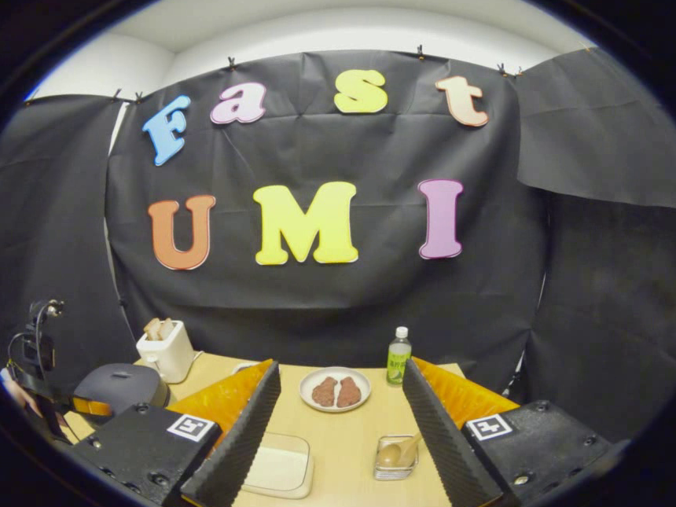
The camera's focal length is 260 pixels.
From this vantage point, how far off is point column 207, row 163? 799 mm.
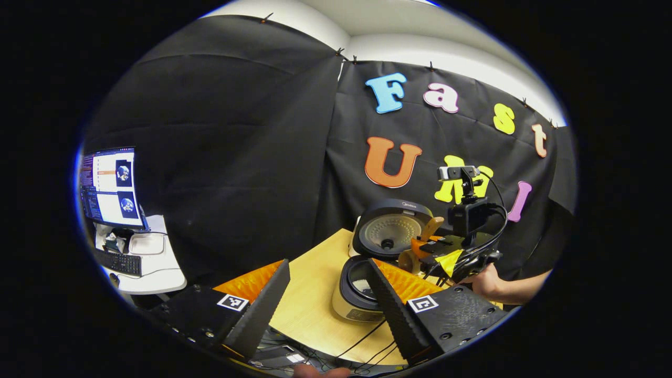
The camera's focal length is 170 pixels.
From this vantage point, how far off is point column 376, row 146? 924 mm.
